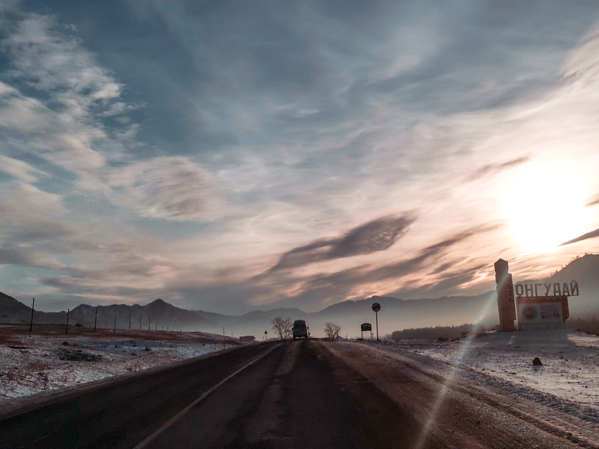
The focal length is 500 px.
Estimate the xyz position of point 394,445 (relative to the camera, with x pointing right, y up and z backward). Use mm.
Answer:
(1455, -3349, -7565)

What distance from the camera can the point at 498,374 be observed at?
16930mm

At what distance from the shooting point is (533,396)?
11.3 meters

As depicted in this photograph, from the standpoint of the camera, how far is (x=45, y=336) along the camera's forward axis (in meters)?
55.0

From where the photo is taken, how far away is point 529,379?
49.2 feet

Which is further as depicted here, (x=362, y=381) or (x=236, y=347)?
(x=236, y=347)

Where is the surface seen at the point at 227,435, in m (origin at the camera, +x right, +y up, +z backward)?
(-1.18, -3.62, -8.90)

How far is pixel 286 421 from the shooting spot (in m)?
9.98

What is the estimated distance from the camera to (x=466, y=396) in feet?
38.5

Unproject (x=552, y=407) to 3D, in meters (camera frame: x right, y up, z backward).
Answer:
(5.18, -3.77, -9.87)

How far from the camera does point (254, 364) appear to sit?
2500cm

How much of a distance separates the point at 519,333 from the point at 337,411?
40174mm

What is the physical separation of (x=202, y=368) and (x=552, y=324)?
120ft

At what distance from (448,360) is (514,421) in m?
14.8

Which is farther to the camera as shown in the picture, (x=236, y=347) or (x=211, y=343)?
(x=211, y=343)

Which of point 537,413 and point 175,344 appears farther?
point 175,344

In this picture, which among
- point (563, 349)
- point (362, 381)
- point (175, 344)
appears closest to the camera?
point (362, 381)

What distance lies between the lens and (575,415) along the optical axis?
899 cm

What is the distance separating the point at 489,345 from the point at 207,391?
28184 mm

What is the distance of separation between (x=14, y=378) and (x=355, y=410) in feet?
47.3

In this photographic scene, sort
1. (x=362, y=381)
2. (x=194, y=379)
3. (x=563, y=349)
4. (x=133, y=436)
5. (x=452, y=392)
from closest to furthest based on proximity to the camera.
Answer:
(x=133, y=436)
(x=452, y=392)
(x=362, y=381)
(x=194, y=379)
(x=563, y=349)

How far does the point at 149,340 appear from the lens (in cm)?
5989

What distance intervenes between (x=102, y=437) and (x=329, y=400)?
513cm
